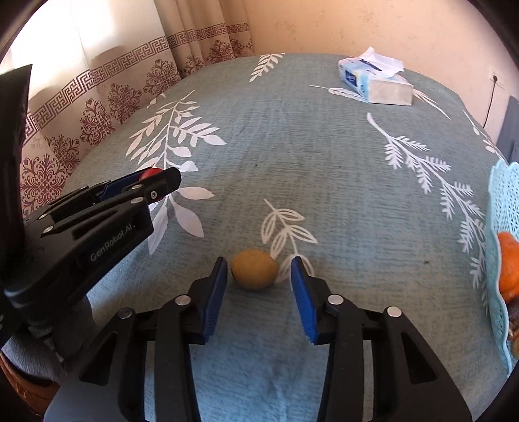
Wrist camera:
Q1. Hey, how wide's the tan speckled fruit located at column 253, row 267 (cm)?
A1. 2.7 cm

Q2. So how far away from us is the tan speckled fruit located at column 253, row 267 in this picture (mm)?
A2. 112 mm

